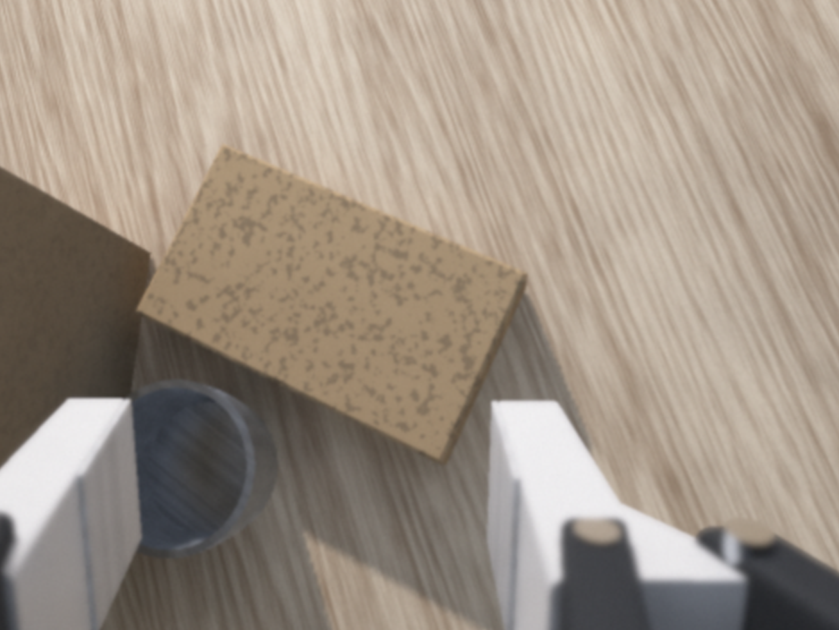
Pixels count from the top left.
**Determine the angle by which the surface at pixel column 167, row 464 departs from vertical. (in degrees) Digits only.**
90

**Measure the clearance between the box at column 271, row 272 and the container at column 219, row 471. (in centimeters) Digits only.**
0.7

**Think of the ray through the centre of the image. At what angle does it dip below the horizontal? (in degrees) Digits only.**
80

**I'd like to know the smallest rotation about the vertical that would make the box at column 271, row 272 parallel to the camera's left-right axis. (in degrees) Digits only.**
25

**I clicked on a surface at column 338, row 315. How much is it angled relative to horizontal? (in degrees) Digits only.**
0

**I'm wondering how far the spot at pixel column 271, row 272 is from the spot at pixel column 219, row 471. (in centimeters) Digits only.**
4.6

